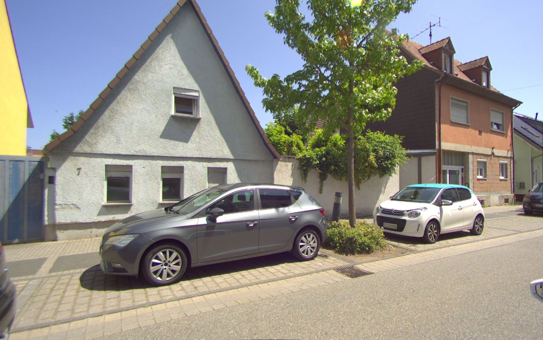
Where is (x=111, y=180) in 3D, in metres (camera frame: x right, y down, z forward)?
(-4.50, 0.23, 7.72)

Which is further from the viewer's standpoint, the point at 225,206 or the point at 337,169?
the point at 337,169

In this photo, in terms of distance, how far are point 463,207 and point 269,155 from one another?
6079 mm

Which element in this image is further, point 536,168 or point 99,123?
point 536,168

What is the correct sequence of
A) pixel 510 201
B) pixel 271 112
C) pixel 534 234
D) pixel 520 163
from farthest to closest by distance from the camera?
pixel 520 163 → pixel 510 201 → pixel 534 234 → pixel 271 112

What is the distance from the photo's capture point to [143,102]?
783 cm

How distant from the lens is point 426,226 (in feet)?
23.3

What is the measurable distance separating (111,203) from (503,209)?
60.3 ft

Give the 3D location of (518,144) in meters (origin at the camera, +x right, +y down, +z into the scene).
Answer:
(19.50, -2.12, 22.20)

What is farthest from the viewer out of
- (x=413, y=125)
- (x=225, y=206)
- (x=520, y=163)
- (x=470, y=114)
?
(x=520, y=163)

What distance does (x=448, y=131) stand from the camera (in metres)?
15.7

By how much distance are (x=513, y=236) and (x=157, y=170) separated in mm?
10073

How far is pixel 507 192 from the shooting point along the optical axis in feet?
64.5

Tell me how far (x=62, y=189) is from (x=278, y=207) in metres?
5.60

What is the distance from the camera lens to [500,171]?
19.6m

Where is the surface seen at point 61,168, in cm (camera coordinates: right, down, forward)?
(-527, -8, 692)

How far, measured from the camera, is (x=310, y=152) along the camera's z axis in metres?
10.6

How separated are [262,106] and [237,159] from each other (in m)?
3.16

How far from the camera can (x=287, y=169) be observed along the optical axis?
1017 centimetres

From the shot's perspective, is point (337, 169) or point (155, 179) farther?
point (337, 169)

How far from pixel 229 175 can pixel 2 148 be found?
42.9ft

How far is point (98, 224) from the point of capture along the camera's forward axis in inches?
288

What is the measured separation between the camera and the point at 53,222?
6.82m
